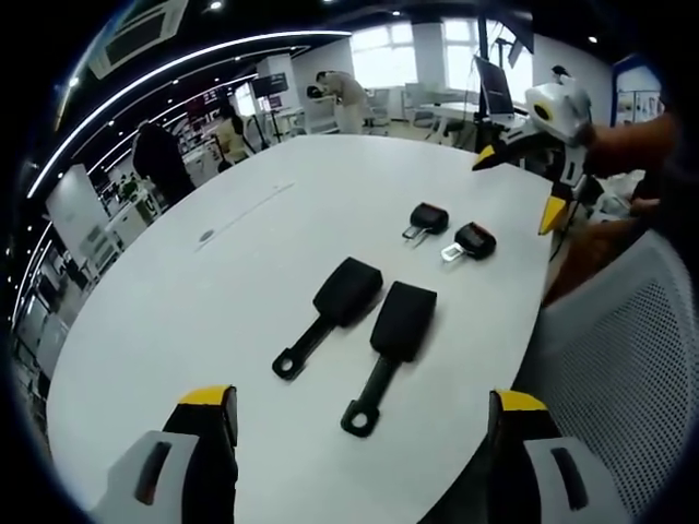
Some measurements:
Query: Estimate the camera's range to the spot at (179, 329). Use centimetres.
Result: 27.9 cm
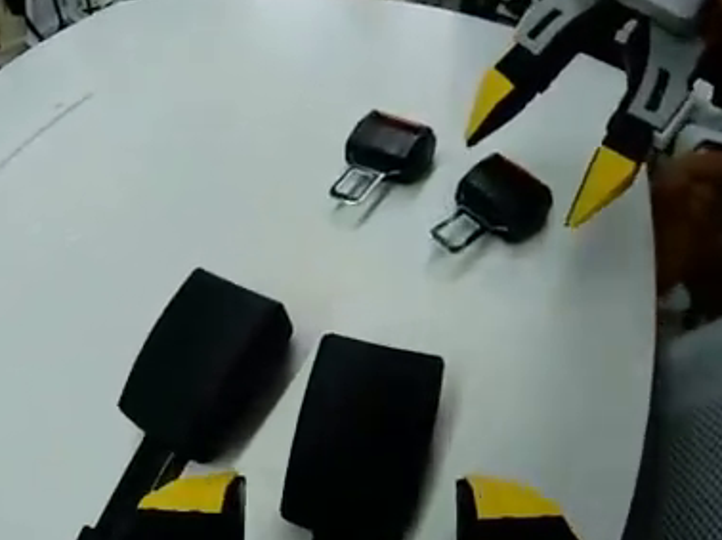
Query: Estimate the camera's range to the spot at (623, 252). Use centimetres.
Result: 23.4 cm
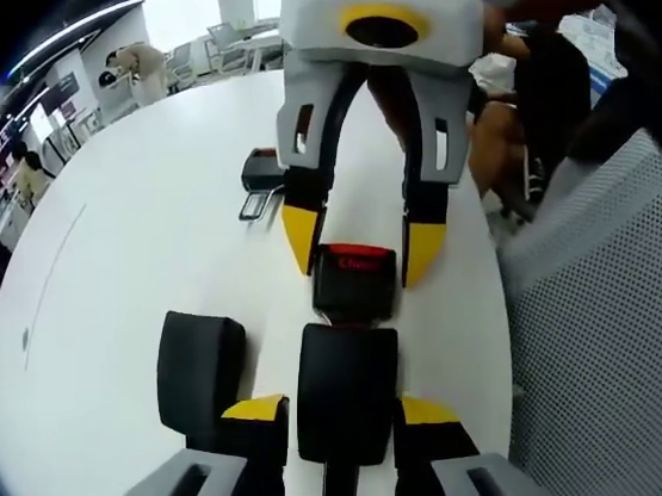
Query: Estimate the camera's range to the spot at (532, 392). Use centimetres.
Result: 11.9 cm
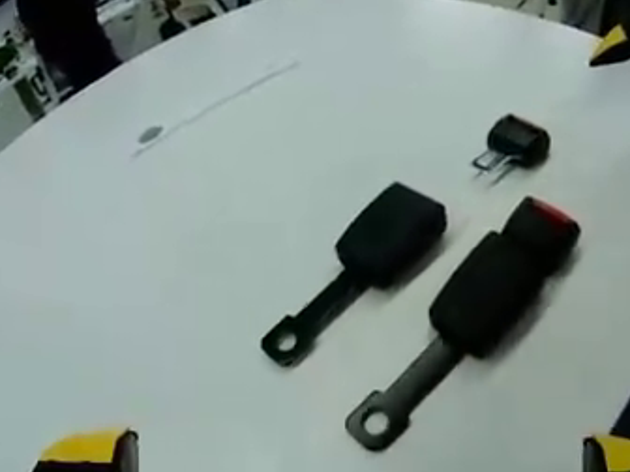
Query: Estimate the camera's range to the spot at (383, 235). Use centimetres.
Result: 27.2 cm
